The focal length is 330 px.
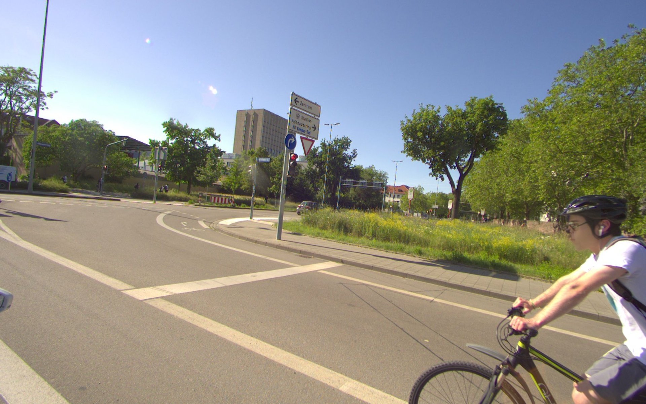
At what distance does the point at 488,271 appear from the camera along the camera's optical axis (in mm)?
10378

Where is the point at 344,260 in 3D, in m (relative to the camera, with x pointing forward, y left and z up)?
(9.88, -0.60, -1.40)

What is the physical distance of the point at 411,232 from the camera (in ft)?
45.0

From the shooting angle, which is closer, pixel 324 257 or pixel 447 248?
pixel 324 257

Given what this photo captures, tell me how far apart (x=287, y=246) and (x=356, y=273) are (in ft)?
10.8

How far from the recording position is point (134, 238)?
377 inches

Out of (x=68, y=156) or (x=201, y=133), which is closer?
(x=68, y=156)

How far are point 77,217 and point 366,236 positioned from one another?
11320 mm

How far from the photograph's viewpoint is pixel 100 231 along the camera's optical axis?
32.4ft

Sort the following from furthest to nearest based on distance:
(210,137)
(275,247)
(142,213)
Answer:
(210,137), (142,213), (275,247)

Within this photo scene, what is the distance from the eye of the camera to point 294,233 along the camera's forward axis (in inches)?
579

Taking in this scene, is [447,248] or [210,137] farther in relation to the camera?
[210,137]

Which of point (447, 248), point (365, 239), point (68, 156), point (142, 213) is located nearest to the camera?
point (447, 248)

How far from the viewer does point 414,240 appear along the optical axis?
1354 cm

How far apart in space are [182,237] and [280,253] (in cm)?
336

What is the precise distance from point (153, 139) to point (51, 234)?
4900cm

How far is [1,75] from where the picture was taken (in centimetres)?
5135

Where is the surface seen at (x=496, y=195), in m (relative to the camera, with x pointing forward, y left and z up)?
(50.54, -26.15, 2.29)

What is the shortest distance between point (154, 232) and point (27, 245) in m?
4.46

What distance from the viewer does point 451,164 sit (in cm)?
2493

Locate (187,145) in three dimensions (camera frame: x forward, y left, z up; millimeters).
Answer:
(50642, 20867, 9634)

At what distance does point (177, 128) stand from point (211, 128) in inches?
213

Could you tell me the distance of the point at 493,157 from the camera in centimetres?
4763
